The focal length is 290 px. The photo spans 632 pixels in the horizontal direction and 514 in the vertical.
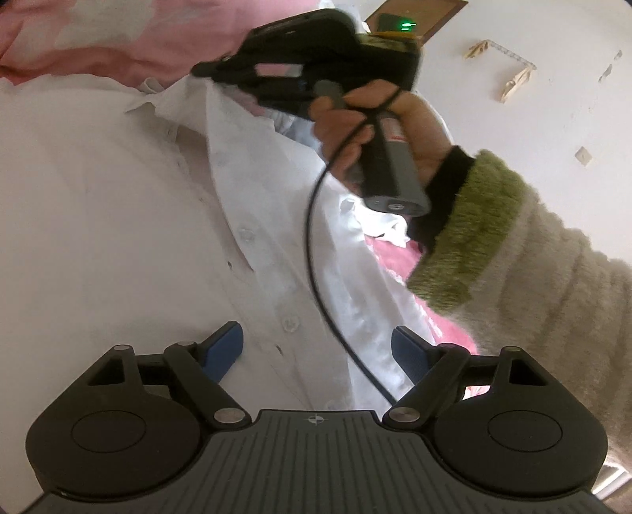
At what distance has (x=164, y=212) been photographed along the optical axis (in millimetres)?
174

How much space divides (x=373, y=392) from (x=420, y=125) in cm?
20.1

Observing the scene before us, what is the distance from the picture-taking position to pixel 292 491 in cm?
3.8

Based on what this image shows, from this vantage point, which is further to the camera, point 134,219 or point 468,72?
point 468,72

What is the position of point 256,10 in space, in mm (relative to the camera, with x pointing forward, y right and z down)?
(228, -65, -269)

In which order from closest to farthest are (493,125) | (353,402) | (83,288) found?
(83,288) → (353,402) → (493,125)

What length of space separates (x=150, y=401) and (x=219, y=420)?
19mm

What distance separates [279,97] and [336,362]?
23.6 centimetres

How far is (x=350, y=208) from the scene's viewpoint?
37.8 cm

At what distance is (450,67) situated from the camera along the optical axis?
153.1 centimetres

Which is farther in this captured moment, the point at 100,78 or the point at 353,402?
the point at 100,78

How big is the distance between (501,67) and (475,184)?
74.85 inches

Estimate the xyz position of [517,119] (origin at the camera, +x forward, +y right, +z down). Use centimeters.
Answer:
(124.6, 113.2, -80.1)

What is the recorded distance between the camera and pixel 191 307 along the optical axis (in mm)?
143

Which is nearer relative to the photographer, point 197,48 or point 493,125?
point 197,48

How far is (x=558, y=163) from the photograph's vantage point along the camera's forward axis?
1.09 m

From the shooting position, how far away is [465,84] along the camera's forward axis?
1.46 m

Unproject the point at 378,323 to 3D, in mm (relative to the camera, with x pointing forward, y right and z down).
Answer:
(249, 53, 54)

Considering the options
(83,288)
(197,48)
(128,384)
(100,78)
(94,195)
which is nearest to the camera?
(128,384)

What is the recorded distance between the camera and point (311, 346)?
0.601ft

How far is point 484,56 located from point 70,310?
2.21 meters

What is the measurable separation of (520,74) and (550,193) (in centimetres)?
76.7

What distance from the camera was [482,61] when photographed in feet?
4.49
